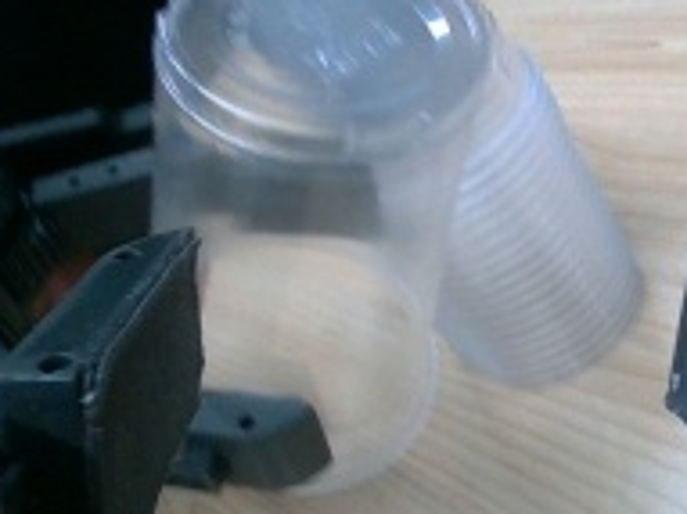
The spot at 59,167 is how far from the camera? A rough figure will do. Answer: 0.20 m
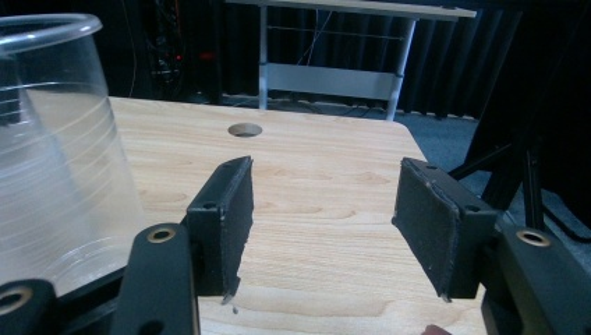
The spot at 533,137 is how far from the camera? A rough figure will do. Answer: 1.11 m
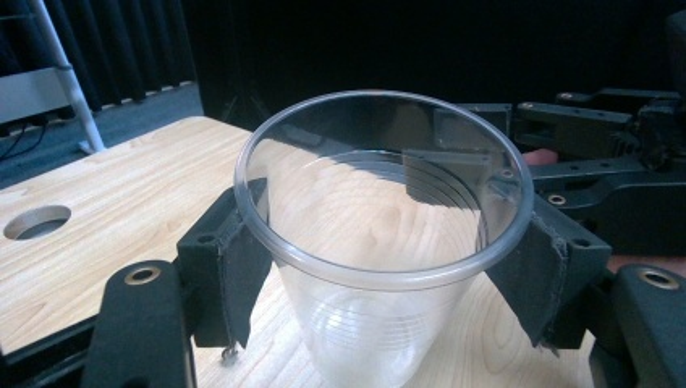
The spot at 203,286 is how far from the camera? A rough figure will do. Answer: 0.07 m
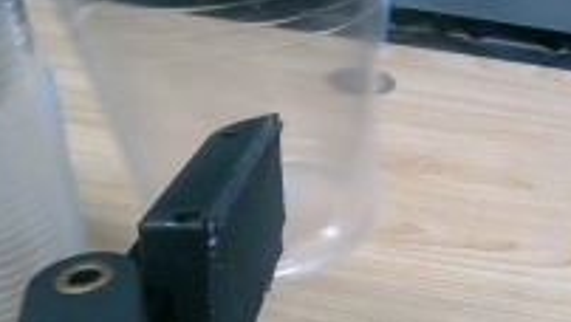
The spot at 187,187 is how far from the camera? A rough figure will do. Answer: 0.08 m
